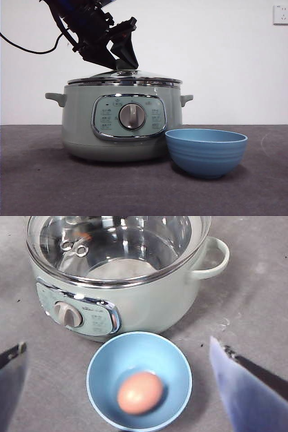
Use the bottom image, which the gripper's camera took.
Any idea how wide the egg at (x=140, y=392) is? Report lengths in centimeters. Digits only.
5.8
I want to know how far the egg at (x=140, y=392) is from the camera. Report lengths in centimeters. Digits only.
35.7
